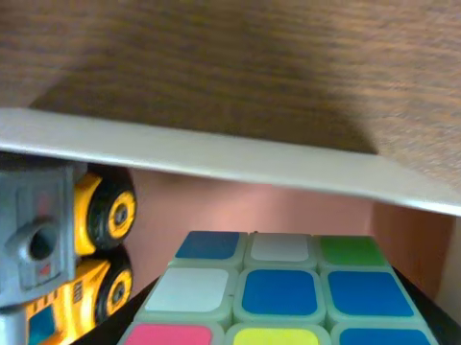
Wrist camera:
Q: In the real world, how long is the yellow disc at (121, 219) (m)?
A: Approximately 0.023 meters.
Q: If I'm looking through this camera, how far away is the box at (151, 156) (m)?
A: Roughly 0.085 meters from the viewpoint.
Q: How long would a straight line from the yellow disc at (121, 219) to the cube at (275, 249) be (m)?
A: ~0.099 meters
